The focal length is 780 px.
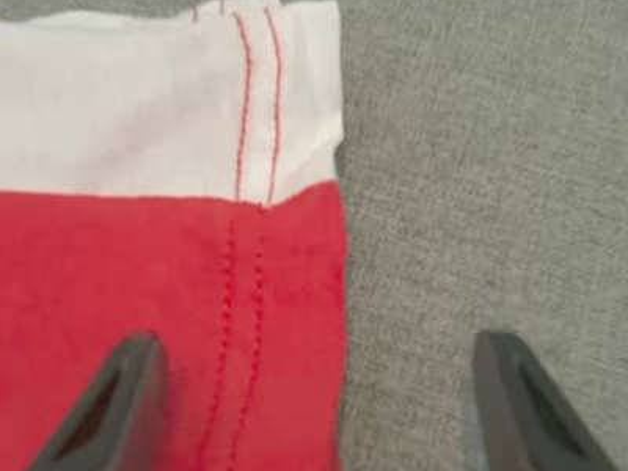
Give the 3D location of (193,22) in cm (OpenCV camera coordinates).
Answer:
(-2.2, -3.9, 14.5)

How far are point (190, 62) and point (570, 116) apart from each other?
0.072 meters

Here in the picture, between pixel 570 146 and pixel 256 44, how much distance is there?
0.061 meters

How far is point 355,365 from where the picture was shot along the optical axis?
12.3cm

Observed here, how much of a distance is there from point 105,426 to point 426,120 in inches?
3.43

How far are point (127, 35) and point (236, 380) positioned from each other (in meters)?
0.069

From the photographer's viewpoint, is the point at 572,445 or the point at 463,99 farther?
the point at 463,99

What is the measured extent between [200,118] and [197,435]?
0.187 feet

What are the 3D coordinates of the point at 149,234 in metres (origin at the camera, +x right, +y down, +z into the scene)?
(-0.027, 0.000, 0.127)

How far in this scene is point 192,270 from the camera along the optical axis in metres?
0.124

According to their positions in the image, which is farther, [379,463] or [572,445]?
[379,463]

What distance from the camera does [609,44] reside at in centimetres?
16.0

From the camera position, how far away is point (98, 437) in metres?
0.086

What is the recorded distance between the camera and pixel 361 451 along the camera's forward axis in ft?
0.381

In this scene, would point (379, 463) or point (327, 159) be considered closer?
point (379, 463)

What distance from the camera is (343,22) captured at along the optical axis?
0.159 m

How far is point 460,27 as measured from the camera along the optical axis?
0.160 meters

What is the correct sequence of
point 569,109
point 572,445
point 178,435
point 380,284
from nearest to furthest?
point 572,445 < point 178,435 < point 380,284 < point 569,109

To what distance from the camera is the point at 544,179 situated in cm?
14.2

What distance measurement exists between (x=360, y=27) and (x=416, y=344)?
0.069 meters

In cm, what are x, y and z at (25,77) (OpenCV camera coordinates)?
(-5.2, -2.8, 13.9)

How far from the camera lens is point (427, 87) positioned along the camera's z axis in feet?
0.499

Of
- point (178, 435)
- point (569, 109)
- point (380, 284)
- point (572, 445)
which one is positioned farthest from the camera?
point (569, 109)
